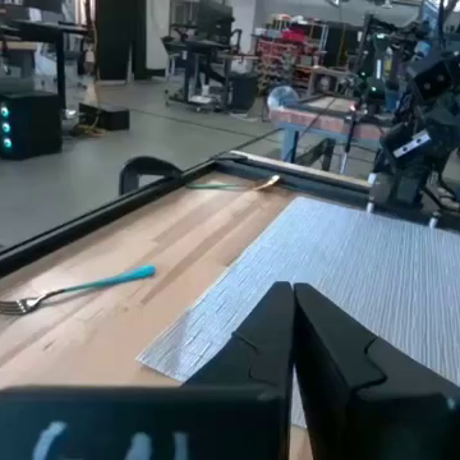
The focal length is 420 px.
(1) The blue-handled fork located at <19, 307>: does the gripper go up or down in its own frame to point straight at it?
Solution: down
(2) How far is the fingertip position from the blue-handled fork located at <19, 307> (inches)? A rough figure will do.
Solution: 15
